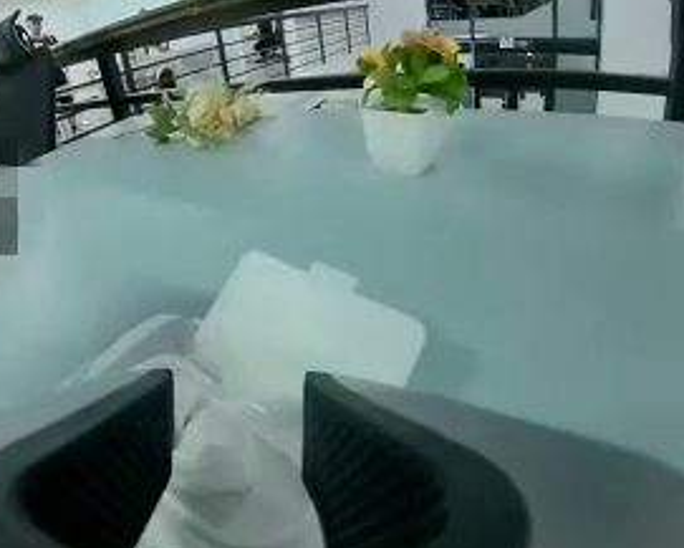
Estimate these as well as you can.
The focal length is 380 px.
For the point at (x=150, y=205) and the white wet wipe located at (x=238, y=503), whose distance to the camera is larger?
The point at (x=150, y=205).
